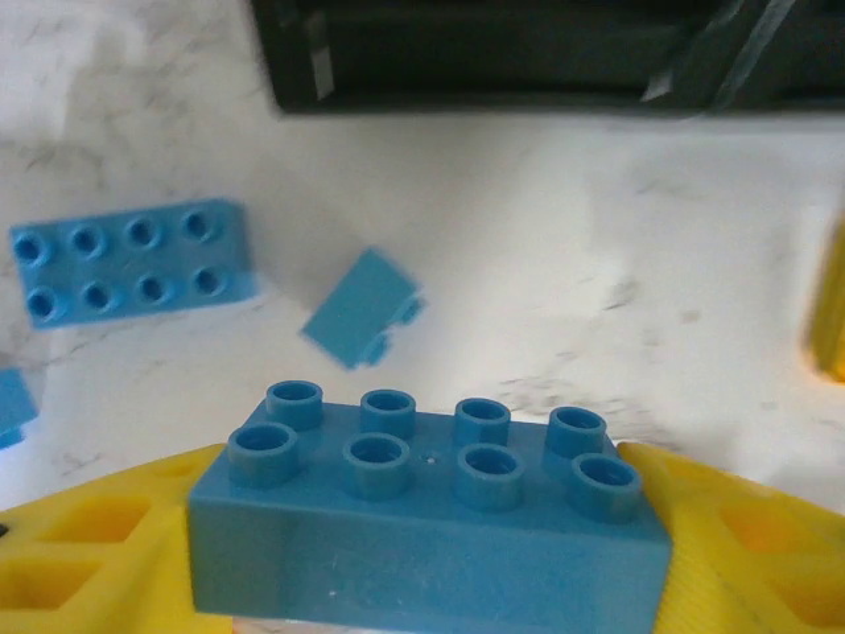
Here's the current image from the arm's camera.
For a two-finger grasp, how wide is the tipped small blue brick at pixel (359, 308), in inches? 0.7 in
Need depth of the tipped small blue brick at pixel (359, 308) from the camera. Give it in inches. 5.7 in
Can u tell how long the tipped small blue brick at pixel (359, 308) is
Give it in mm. 31 mm
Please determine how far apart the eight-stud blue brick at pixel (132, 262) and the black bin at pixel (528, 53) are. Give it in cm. 12.5 cm
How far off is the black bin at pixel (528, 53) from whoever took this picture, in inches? 5.2 in
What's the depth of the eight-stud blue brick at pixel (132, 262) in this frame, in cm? 15.1 cm
